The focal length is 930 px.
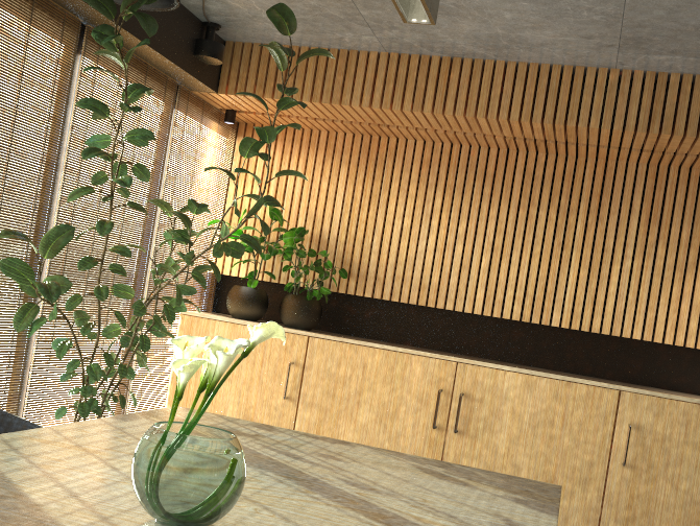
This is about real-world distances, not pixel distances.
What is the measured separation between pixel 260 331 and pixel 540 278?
5.77 m

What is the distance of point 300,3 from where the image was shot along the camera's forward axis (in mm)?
6266

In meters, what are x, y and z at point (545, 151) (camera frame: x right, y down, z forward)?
(1.61, -0.92, 7.87)

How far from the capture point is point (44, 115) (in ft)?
19.1

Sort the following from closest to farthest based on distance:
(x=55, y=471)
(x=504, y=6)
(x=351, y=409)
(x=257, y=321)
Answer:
(x=55, y=471), (x=504, y=6), (x=351, y=409), (x=257, y=321)

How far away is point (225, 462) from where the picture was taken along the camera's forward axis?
7.34ft

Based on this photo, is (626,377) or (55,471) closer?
(55,471)

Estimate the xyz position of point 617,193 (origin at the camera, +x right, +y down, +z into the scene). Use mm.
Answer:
(2177, -565, 7775)

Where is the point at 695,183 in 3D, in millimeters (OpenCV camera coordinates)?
(2750, -634, 7644)

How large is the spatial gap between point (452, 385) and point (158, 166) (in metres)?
2.88

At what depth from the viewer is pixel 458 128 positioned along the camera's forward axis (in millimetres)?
7455

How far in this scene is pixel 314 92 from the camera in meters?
7.26

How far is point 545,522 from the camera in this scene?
3.15 meters

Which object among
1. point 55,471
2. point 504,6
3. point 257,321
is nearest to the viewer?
point 55,471

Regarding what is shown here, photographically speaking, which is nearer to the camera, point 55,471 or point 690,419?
point 55,471

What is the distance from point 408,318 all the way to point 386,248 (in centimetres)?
66

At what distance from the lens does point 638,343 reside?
25.7ft

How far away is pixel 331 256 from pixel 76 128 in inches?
116

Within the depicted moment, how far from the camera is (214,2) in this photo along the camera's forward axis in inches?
256

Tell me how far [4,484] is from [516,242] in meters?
6.06

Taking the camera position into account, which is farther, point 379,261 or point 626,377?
point 379,261

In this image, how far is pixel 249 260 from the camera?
326 inches

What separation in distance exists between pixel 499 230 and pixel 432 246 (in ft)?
1.90
